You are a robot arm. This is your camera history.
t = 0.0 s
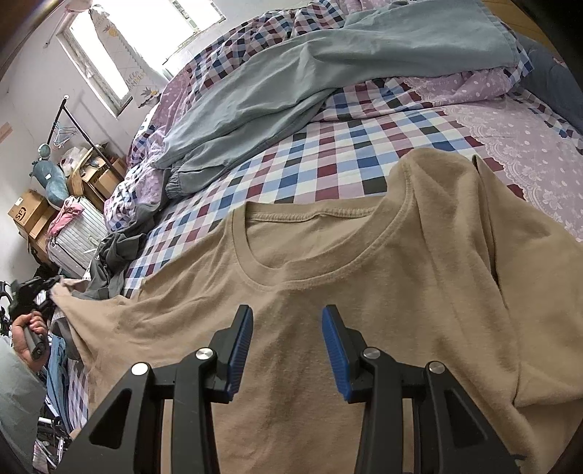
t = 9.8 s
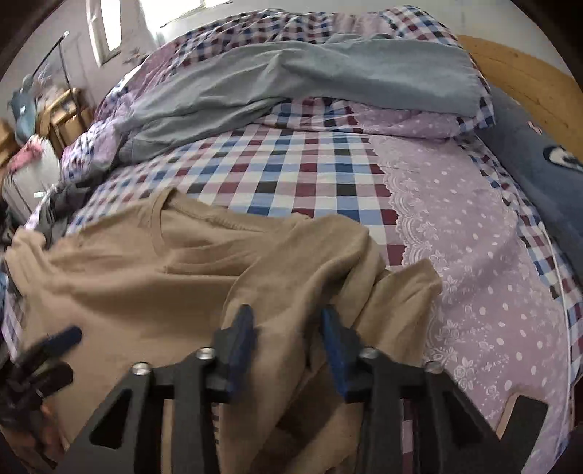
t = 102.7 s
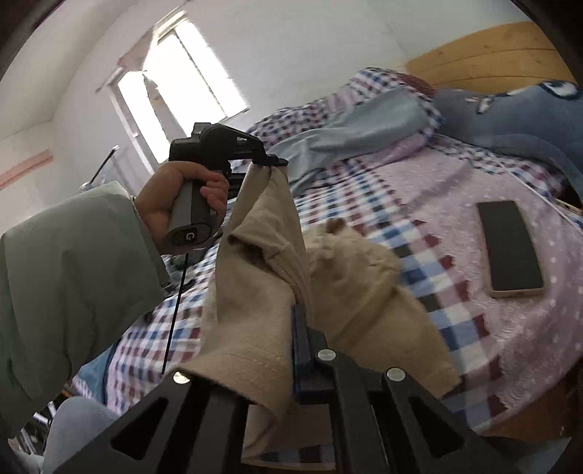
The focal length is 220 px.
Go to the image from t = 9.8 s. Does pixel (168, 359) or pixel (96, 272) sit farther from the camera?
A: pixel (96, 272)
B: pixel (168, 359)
A: pixel (96, 272)

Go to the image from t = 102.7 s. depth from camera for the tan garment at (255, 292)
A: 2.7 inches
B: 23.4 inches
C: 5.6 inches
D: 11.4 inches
C: 5.6 inches

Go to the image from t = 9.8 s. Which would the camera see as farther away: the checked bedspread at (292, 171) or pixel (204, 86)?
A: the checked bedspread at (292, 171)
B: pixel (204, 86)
B: pixel (204, 86)

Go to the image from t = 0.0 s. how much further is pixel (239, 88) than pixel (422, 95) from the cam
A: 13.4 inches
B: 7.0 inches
B: 7.0 inches

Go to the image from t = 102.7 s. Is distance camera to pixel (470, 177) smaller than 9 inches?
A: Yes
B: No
B: No

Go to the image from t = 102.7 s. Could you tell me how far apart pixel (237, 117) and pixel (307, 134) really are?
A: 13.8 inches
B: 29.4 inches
B: 29.4 inches

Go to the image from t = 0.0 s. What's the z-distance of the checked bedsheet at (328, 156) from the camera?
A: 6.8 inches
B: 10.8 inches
B: 10.8 inches

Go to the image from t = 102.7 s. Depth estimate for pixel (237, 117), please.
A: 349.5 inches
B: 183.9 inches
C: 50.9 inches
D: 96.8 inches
C: 50.9 inches

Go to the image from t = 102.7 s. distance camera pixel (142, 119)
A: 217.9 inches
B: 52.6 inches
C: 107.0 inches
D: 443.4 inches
B: 52.6 inches

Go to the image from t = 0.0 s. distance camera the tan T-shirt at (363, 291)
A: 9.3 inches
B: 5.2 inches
B: 5.2 inches

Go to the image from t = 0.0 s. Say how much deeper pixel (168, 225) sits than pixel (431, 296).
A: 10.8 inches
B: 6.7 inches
A: 10.8 inches

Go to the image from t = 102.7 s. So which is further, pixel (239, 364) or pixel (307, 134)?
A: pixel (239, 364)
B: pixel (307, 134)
B: pixel (307, 134)

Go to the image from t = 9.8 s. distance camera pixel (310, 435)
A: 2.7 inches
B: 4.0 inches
B: 4.0 inches

